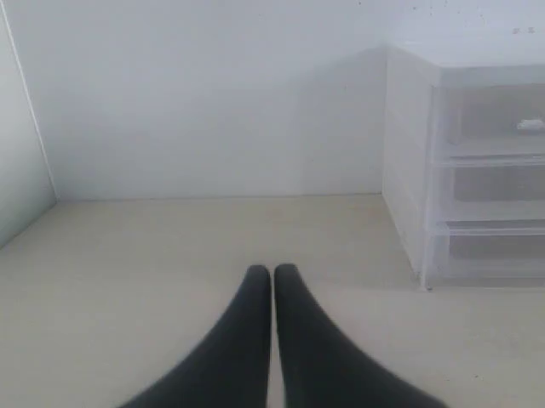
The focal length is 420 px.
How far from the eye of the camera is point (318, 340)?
0.077 m

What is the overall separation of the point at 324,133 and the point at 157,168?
0.282m

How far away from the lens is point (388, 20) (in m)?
0.586

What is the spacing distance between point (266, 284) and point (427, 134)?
353 millimetres

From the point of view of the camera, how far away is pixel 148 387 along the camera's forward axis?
35.9 cm

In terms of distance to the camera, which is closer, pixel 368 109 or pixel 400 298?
pixel 400 298

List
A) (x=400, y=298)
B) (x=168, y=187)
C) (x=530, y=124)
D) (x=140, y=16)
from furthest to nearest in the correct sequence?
(x=168, y=187)
(x=140, y=16)
(x=400, y=298)
(x=530, y=124)

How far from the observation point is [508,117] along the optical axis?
0.396 metres

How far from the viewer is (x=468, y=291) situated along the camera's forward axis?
1.490 feet

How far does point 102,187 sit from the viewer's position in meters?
0.727

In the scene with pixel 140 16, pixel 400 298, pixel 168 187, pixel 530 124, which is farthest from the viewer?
pixel 168 187

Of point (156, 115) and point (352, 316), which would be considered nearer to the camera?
point (352, 316)

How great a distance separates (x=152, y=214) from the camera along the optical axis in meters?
0.671

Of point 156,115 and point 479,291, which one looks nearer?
point 479,291

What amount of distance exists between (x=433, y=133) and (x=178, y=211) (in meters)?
0.417

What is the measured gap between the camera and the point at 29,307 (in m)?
0.471

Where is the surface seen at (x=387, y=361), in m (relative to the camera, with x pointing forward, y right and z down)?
(0.371, 0.102, 0.155)

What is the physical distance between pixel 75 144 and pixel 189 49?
25.5 cm

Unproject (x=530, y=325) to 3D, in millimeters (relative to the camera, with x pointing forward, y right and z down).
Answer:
(401, 246, 134)

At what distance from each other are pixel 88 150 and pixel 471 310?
0.602 metres

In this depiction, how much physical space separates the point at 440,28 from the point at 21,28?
0.606m

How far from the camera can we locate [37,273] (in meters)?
0.535

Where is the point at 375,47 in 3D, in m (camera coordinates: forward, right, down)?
(0.600, 0.149, -0.197)
